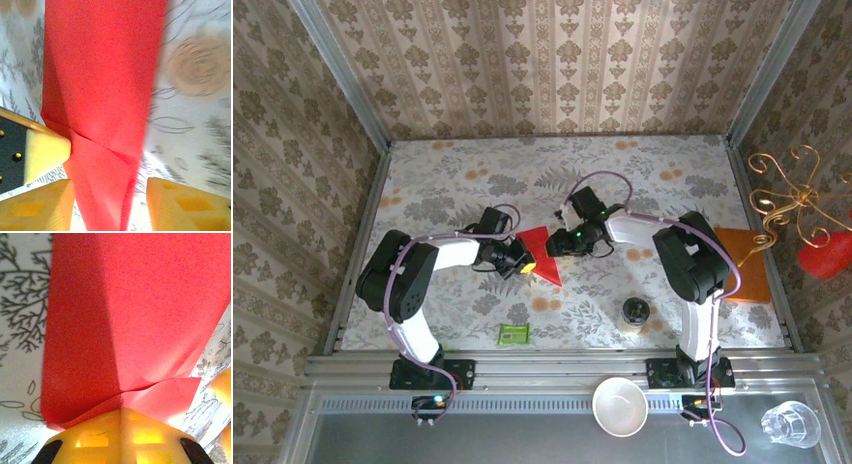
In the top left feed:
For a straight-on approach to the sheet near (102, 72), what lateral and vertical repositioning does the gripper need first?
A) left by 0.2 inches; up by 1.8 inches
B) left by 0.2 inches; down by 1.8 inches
A) left by 0.2 inches; up by 1.8 inches
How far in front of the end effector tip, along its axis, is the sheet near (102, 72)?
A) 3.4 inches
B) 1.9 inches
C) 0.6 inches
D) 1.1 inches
B) 1.9 inches
